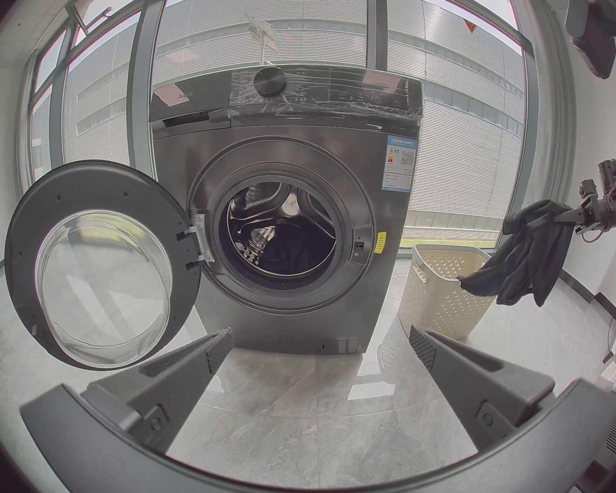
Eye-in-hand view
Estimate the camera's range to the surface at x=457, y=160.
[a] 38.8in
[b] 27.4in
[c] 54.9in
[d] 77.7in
a
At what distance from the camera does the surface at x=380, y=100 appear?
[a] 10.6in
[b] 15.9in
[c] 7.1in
a
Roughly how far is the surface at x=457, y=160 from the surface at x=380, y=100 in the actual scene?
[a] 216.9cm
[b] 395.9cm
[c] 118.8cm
c
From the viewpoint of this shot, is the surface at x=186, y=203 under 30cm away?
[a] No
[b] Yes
a
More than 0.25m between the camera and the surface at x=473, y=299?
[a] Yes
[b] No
a
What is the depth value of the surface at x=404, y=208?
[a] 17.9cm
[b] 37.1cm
b
